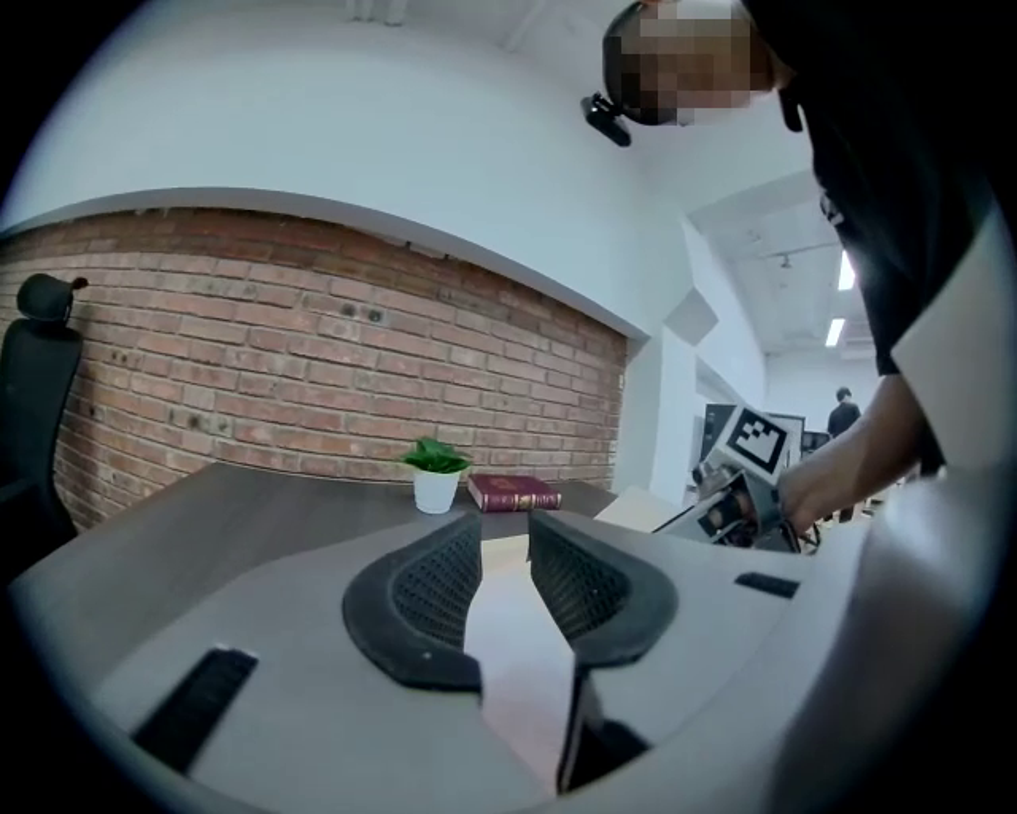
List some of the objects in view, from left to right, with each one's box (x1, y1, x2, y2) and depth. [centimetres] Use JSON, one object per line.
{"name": "green potted plant", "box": [400, 437, 470, 515], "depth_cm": 49.1}
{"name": "dark red book", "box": [467, 474, 561, 512], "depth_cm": 54.7}

